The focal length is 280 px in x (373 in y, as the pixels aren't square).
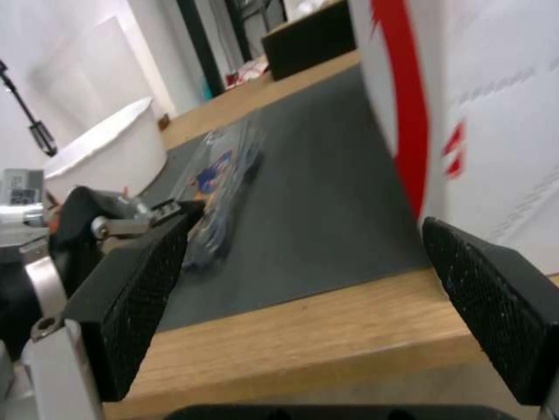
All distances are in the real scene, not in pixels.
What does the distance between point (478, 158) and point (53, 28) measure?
1000 millimetres

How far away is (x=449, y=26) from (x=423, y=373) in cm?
14.7

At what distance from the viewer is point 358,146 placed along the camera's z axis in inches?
12.87

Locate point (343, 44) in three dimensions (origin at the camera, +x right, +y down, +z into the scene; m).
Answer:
(0.128, -0.254, 0.565)

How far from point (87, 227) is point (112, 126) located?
0.519 m

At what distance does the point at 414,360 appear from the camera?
172 millimetres

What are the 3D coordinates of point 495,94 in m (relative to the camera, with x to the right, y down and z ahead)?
(0.091, -0.037, 0.117)

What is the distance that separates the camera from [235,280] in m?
0.261

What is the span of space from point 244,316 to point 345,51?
489mm

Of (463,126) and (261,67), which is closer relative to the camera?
(463,126)

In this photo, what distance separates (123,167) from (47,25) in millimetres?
551

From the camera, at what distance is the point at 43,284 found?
0.176m

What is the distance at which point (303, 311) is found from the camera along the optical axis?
0.211 m

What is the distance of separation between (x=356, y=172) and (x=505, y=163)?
16.9 centimetres

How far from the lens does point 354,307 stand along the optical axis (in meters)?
0.197

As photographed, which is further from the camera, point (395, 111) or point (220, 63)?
point (220, 63)

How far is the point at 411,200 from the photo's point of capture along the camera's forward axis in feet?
0.663

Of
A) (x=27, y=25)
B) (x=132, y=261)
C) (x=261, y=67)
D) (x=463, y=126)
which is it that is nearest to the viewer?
(x=132, y=261)

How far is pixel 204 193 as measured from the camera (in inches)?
13.83

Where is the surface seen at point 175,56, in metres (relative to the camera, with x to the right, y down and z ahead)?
(-0.332, -0.371, 0.889)

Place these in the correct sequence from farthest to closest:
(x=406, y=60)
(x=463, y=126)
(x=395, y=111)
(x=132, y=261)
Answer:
(x=395, y=111) → (x=406, y=60) → (x=463, y=126) → (x=132, y=261)

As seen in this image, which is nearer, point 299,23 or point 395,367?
point 395,367

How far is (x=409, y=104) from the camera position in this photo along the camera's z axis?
17.0 centimetres
